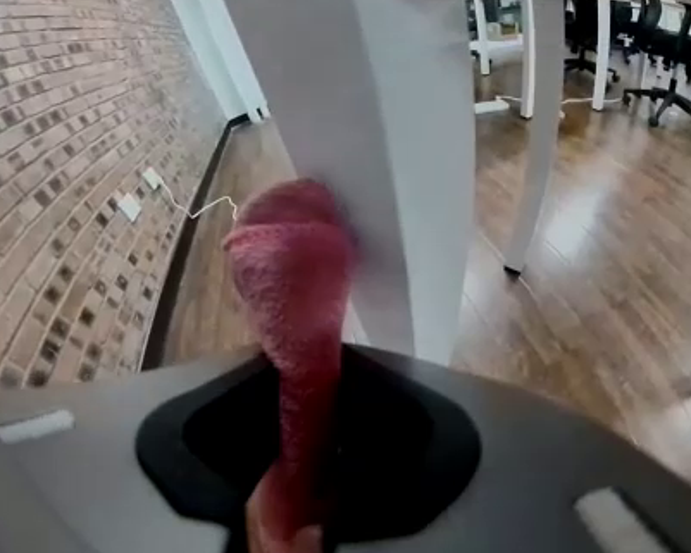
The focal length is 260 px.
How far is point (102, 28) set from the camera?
0.555 meters

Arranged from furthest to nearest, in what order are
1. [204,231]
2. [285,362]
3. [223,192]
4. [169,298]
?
[223,192] → [204,231] → [169,298] → [285,362]

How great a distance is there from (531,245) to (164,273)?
4.423ft

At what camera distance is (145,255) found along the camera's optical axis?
83.2 centimetres

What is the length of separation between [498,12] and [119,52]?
4307 mm

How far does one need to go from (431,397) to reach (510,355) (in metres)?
0.672

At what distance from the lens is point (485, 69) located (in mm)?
1800

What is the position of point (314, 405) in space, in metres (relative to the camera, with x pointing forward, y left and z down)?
(0.098, 0.011, 0.050)

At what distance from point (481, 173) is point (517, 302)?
0.625m

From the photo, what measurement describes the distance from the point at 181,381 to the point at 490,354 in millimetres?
704

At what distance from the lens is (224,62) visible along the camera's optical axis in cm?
182.0

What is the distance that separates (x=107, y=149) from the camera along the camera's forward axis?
2.202 ft

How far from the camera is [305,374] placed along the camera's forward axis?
0.313 ft

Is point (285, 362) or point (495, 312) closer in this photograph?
point (285, 362)

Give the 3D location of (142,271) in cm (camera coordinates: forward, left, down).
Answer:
(79.9, 74.0, 1.2)

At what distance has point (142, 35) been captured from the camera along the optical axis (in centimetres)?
88.3

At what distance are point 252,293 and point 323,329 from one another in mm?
29

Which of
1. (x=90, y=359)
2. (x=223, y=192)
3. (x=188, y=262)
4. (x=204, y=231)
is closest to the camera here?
(x=90, y=359)

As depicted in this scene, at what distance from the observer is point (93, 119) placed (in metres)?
0.594

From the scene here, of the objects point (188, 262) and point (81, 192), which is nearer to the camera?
point (81, 192)

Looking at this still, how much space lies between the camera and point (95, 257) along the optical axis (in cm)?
59.2

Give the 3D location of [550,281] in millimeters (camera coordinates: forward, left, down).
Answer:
(679, -596, 40)

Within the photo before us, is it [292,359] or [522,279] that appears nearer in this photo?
[292,359]
